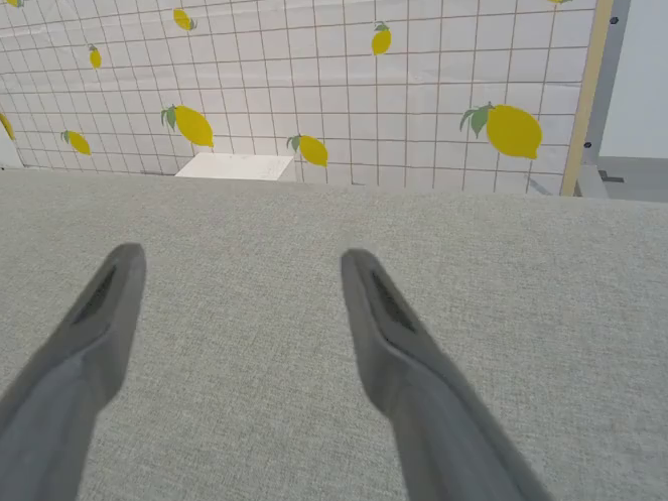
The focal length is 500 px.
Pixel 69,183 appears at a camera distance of 46.0 cm.
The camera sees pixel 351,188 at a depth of 41.9 cm.
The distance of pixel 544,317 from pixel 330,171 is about 69.5 cm.
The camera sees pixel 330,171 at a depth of 94.6 cm.
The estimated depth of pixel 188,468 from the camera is 21.4 cm.
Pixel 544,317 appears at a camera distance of 28.4 cm.
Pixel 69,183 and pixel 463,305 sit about 38.4 cm from each other.
